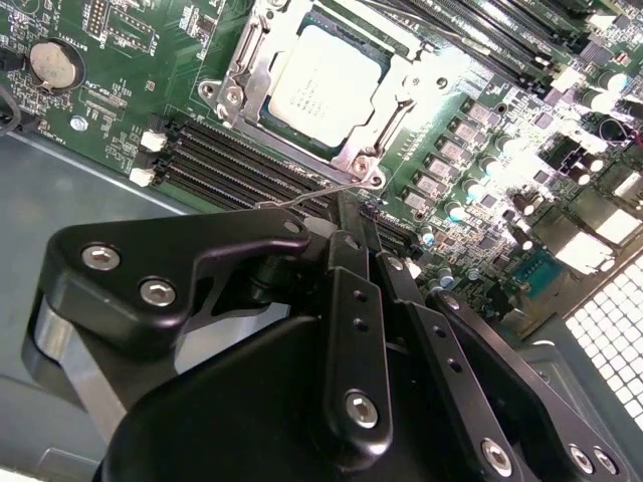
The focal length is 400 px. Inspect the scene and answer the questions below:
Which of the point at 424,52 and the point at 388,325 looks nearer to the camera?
the point at 388,325

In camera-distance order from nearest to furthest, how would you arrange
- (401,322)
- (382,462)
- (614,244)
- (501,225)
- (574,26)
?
1. (382,462)
2. (401,322)
3. (574,26)
4. (614,244)
5. (501,225)

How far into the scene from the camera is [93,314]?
0.07 metres

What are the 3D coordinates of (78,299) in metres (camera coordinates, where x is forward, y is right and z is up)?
(0.065, -0.040, -0.010)

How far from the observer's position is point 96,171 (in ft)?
0.68

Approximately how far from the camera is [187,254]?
0.08m

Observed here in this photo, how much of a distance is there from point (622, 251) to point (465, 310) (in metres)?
0.13

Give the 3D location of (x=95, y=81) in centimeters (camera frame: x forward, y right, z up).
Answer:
(18.8, -10.7, 7.5)

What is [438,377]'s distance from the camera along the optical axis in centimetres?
7.9

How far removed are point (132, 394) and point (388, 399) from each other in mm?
42

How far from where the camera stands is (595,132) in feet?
0.63

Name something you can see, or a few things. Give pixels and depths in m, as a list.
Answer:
- thin lever (312, 195): 0.207 m
- cover (375, 129): 0.190 m
- cpu (328, 85): 0.178 m

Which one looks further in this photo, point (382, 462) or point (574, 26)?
point (574, 26)

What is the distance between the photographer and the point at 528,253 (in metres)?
0.23

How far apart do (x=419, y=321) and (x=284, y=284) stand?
37 millimetres

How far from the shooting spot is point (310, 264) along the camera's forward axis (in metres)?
0.11

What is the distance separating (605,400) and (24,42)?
0.30 metres

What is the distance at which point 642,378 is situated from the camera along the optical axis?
0.529 feet
